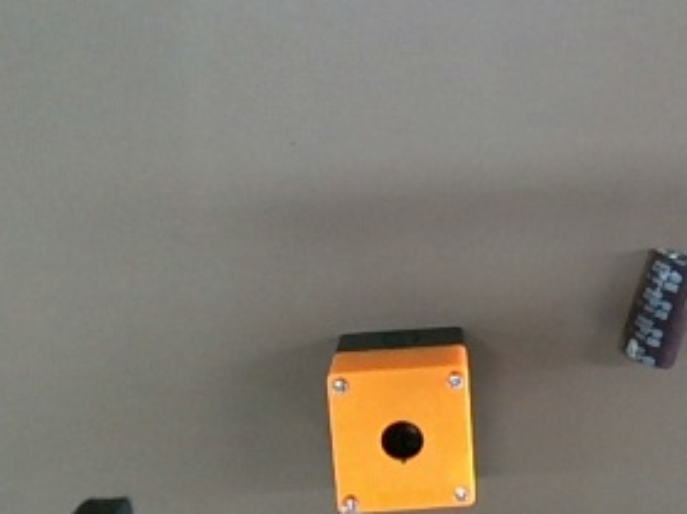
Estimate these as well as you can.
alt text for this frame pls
An orange and black box and a dark printed cylinder sit on a plain grey-brown surface.
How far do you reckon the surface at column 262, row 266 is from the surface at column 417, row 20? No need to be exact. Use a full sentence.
The vector from the surface at column 262, row 266 to the surface at column 417, row 20 has a length of 16 centimetres.
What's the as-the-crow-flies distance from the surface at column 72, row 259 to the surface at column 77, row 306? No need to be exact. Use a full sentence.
The 3D distance between the surface at column 72, row 259 and the surface at column 77, row 306 comes to 3 centimetres.
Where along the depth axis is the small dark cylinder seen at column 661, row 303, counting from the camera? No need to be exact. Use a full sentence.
From the viewpoint of this photo, the small dark cylinder seen at column 661, row 303 is 51 centimetres away.
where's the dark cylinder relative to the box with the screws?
It's to the right of the box and a bit higher up in the view.
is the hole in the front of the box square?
No, the hole is round, with a small notch at the bottom.
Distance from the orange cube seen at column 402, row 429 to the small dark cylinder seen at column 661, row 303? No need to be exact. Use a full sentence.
The actual distance between the small dark cylinder seen at column 661, row 303 and the orange cube seen at column 402, row 429 is close to 16 centimetres.
